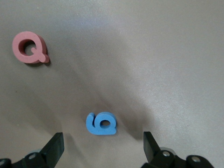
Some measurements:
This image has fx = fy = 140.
Operator: camera to point (64,123) distance pls
(A) 15.6 centimetres
(B) 8.3 centimetres
(C) 2.3 centimetres
(D) 4.4 centimetres
Robot: (A) 15.6 centimetres
Operator: Estimate the distance from the camera to point (86,41).
(A) 21.4 centimetres
(B) 14.6 centimetres
Robot: (B) 14.6 centimetres
Operator: distance from camera to the blue lowercase letter near (101,123)?
(A) 23.3 centimetres
(B) 15.2 centimetres
Robot: (B) 15.2 centimetres
